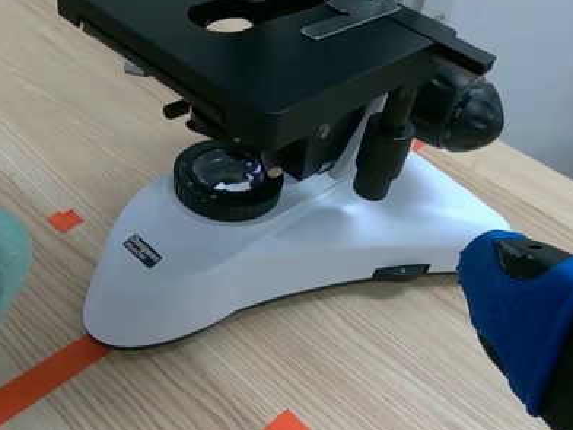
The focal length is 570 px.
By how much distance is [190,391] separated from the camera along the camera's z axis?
322 mm

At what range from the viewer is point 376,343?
1.215 ft

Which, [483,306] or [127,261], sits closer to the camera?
[483,306]

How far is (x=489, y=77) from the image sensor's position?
53.33 inches

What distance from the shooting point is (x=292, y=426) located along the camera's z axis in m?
0.317

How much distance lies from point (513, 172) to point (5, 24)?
1.773ft

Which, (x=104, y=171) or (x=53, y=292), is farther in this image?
(x=104, y=171)

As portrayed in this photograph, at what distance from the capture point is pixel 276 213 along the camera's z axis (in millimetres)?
343

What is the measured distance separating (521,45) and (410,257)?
1.077 metres

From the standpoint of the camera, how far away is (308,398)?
0.331 meters

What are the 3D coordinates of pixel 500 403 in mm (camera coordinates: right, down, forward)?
(134, 118, 351)

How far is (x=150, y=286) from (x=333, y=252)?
4.58 inches

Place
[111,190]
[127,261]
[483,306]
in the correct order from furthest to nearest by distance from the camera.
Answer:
[111,190], [127,261], [483,306]

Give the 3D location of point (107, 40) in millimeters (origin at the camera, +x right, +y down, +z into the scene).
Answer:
(-77, -75, 246)

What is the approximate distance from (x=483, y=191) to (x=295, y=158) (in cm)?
24.6

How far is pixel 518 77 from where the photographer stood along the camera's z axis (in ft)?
4.365

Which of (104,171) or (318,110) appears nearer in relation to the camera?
(318,110)

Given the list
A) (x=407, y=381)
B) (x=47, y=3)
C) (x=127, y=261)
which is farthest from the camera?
(x=47, y=3)

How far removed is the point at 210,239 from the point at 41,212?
160mm

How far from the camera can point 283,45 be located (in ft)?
0.800

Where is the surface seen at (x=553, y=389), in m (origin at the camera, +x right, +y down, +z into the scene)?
(0.044, 0.029, 0.093)

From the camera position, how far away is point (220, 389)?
0.326 m

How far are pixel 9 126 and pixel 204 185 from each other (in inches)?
9.61
